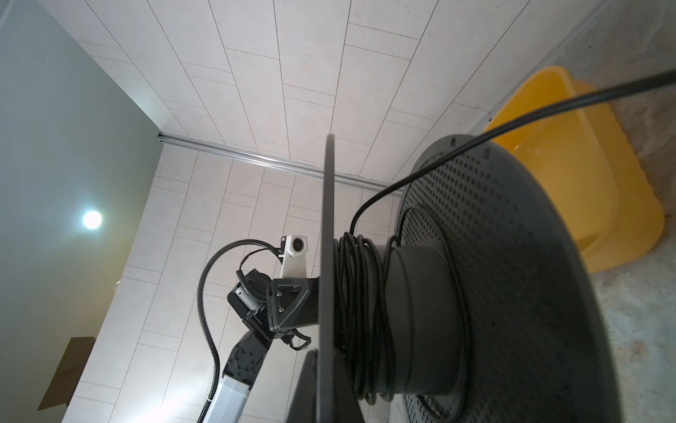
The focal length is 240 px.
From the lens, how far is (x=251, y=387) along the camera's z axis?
1.313ft

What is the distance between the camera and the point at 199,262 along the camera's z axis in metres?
0.829

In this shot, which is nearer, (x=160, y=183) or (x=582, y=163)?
(x=582, y=163)

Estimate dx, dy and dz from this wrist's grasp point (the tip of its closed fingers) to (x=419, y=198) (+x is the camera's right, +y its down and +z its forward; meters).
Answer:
(0.063, -0.068, 0.061)

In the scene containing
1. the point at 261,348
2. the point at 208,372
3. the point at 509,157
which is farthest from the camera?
the point at 208,372

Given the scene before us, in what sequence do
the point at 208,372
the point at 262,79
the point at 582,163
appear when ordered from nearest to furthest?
1. the point at 582,163
2. the point at 262,79
3. the point at 208,372

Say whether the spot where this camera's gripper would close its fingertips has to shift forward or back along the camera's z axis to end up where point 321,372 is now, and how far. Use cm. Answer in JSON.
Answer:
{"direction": "back", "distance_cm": 3.2}

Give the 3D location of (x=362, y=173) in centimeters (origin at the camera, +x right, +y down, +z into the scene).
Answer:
(13.4, -18.5, 87.8)

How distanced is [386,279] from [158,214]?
0.967 metres

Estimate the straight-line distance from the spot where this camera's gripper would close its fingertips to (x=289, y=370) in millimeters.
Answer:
773

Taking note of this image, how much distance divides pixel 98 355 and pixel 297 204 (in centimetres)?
77.5

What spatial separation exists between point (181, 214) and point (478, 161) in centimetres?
95.9

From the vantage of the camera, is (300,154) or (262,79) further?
(300,154)

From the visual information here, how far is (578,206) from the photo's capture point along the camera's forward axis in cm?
28.6

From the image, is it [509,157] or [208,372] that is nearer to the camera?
[509,157]

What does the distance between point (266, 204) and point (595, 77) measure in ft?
2.669

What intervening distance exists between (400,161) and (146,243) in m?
0.905

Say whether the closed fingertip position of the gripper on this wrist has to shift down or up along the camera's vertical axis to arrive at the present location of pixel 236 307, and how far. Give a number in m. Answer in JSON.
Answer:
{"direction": "down", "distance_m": 0.081}

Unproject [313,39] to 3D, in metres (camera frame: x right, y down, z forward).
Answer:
(-0.024, -0.338, 0.456)

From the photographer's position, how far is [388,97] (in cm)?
54.5

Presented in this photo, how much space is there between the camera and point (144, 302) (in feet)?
2.595

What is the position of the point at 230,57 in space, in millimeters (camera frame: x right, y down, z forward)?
(-211, -355, 530)

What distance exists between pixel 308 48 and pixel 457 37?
0.272m

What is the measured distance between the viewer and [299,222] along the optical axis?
0.875 m

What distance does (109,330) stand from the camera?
76.6 centimetres

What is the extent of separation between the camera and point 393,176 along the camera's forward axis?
85.6cm

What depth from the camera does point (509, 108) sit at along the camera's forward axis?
0.352 metres
